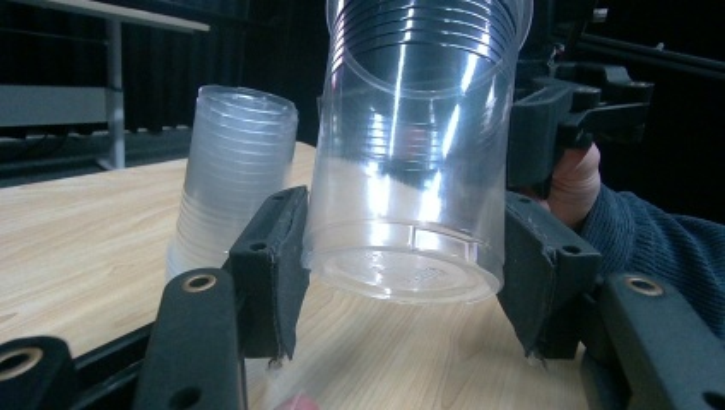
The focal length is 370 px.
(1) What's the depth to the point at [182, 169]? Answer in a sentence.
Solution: From the lens, the point at [182, 169] is about 52.9 cm away.
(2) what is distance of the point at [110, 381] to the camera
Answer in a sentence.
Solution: The picture puts the point at [110, 381] at a depth of 6.0 cm.
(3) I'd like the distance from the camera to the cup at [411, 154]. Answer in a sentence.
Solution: The picture puts the cup at [411, 154] at a depth of 7.8 cm.
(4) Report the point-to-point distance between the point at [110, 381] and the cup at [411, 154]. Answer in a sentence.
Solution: A string stretched from the point at [110, 381] to the cup at [411, 154] would measure 6.7 cm.
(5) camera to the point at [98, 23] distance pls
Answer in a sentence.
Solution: The picture puts the point at [98, 23] at a depth of 163.9 cm.
